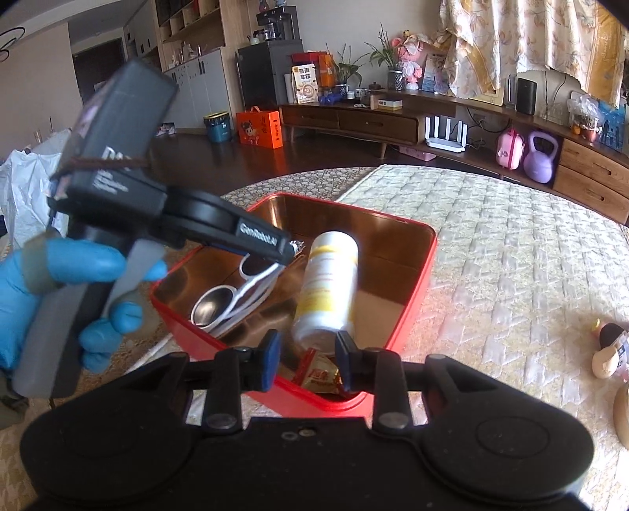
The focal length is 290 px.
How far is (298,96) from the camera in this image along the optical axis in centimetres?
194.7

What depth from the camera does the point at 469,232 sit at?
329 millimetres

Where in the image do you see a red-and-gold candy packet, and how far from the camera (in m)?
(320, 377), 0.190 m

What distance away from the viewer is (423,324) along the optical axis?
0.775 ft

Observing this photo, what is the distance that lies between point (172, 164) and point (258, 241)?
2673 mm

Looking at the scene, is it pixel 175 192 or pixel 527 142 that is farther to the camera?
pixel 527 142

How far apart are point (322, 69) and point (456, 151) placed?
47.96 inches

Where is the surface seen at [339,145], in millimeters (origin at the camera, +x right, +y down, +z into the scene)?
(226, -922, 2047)

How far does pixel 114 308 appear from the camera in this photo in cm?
13.8

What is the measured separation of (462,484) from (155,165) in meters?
3.07

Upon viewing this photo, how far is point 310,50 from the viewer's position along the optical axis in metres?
1.92

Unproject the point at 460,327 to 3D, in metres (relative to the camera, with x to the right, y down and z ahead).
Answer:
(0.133, 0.051, 0.228)

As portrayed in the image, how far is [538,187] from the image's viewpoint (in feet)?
3.71

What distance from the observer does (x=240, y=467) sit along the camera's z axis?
0.04m

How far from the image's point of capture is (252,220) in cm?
15.2

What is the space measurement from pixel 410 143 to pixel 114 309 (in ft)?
5.85

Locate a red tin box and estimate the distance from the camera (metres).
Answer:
(426, 267), 0.204 metres

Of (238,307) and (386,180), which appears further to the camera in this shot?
(386,180)

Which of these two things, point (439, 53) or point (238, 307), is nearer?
point (238, 307)

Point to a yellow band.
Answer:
[322,302]
